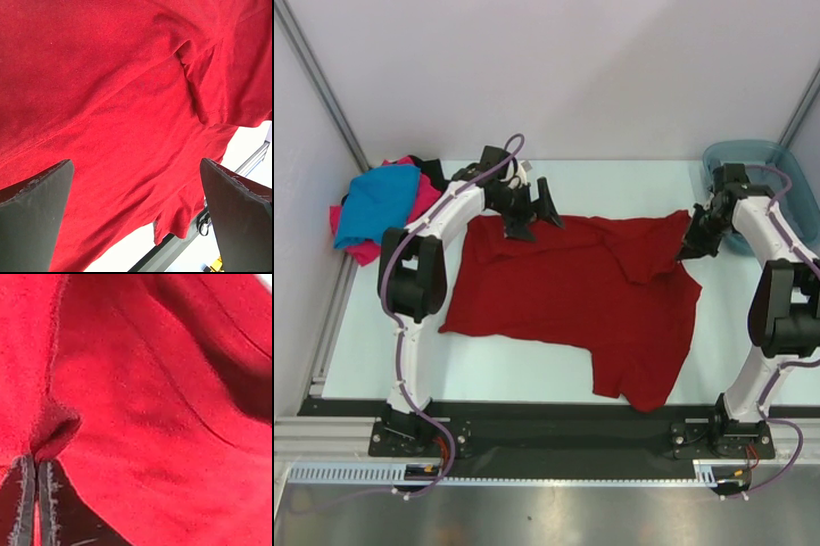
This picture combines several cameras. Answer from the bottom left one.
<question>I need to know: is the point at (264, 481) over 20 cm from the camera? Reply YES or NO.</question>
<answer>YES</answer>
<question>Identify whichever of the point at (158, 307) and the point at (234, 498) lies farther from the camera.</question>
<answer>point at (234, 498)</answer>
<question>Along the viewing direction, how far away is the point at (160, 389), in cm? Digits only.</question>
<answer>23.8</answer>
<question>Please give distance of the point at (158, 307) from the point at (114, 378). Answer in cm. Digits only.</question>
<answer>4.4</answer>
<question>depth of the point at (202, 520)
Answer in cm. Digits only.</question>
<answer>29.0</answer>
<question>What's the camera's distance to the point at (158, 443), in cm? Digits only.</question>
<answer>25.8</answer>
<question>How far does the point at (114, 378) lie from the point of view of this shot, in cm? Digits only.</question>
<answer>24.3</answer>
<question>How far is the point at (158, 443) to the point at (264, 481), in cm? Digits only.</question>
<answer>5.4</answer>
